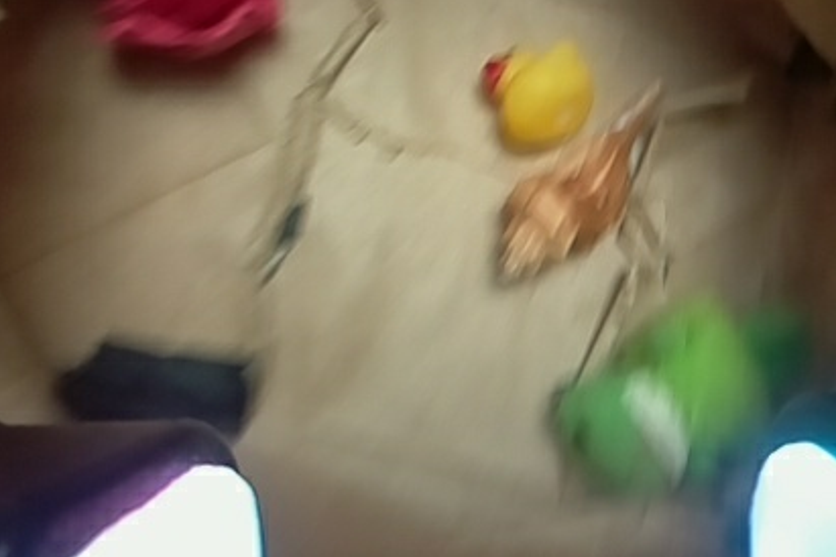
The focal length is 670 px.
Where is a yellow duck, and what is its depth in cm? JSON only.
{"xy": [542, 92], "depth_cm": 22.0}
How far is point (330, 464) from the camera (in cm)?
20.3
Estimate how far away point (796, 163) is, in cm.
23.0
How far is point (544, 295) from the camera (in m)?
0.22
